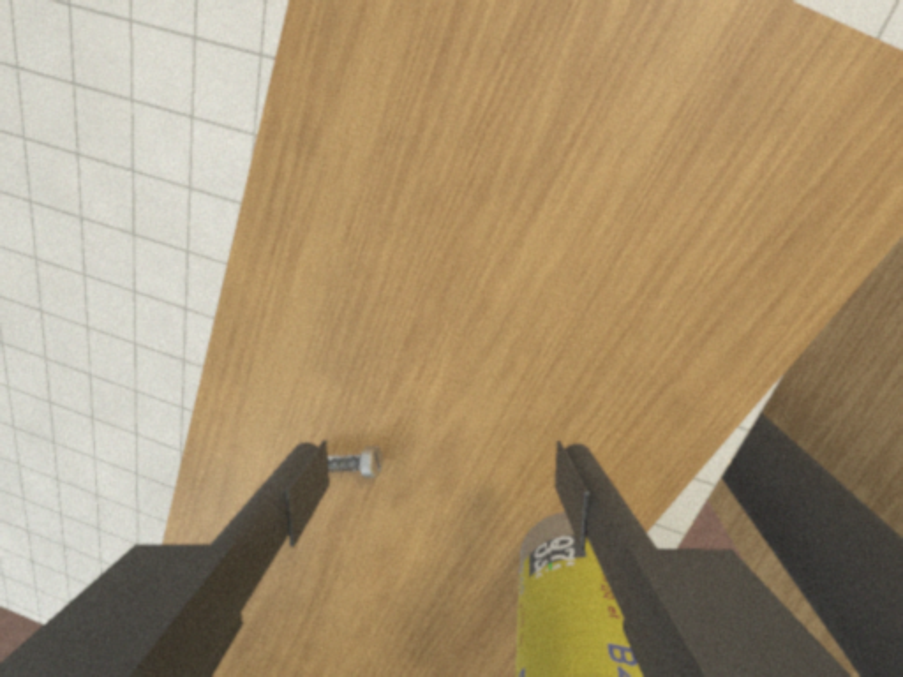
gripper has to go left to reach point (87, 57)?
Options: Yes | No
Yes
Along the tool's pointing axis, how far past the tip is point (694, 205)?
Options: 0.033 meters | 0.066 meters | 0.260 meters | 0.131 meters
0.033 meters
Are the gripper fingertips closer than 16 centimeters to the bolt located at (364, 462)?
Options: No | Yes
Yes
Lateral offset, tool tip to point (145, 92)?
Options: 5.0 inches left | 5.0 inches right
5.0 inches left
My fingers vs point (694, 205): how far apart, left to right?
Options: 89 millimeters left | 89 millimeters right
89 millimeters right
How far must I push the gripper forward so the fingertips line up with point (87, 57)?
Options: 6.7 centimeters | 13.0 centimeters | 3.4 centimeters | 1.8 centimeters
6.7 centimeters
